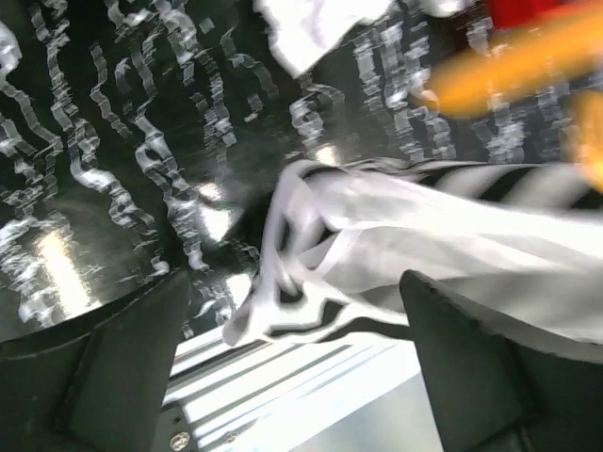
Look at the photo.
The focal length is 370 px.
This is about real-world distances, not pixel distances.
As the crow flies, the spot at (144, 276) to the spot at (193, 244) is 5 cm.
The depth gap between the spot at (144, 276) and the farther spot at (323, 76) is 6 cm.
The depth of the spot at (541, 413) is 7 cm.
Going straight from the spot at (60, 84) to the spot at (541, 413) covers 39 cm.
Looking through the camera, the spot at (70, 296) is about 32 cm away.
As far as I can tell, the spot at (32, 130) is 31 cm from the camera.
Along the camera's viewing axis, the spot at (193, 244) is 37 cm out.
